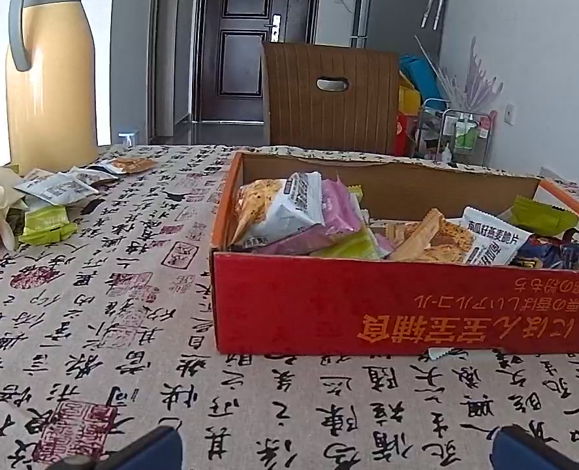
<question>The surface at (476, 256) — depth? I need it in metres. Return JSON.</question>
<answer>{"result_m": 0.33}</answer>
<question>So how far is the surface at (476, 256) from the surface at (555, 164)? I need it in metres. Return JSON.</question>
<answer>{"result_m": 1.46}</answer>
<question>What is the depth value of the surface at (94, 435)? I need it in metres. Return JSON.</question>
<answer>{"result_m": 0.22}</answer>
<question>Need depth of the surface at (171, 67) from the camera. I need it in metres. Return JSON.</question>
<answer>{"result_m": 3.79}</answer>
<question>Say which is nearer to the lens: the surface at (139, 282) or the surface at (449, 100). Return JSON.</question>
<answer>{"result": "surface at (139, 282)"}</answer>
